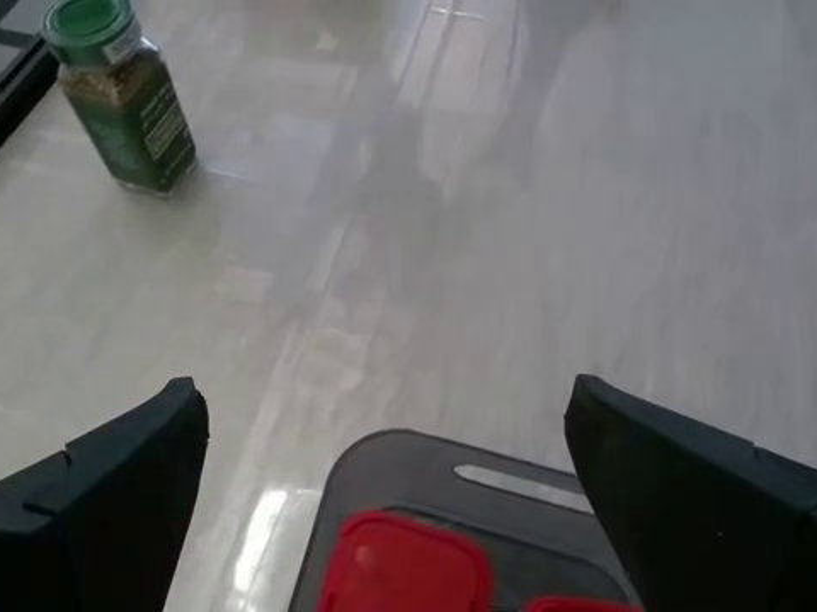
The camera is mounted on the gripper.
(1) What is the projected distance from the fingertips to the green-lidded jar along the approach direction? A rough figure will do.
Solution: 0.20 m
(2) how much left or right till im lined up with the green-lidded jar
A rough figure will do.
Solution: Left by 0.12 m
(3) Give the up/down error between the gripper's forward axis and the green-lidded jar, measured in the wrist camera view. A rough figure will do.
Solution: Up by 0.07 m
